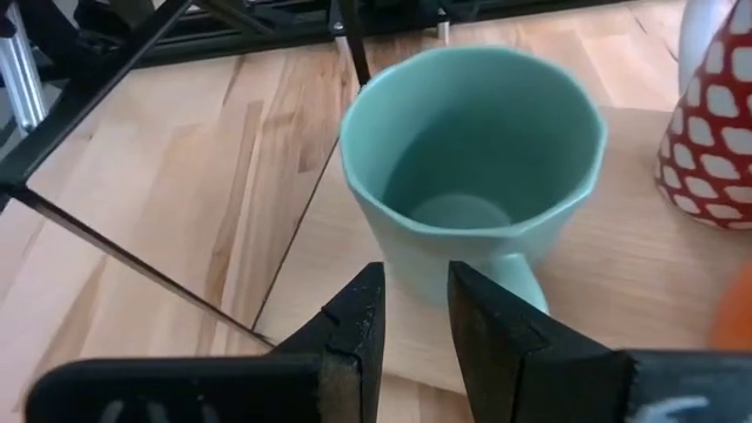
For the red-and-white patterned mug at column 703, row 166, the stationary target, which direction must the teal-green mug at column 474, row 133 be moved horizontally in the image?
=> Right
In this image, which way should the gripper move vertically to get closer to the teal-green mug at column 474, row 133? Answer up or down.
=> Up
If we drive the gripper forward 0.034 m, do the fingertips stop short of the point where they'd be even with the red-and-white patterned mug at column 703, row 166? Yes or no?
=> Yes
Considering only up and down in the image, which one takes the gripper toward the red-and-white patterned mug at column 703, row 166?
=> Up
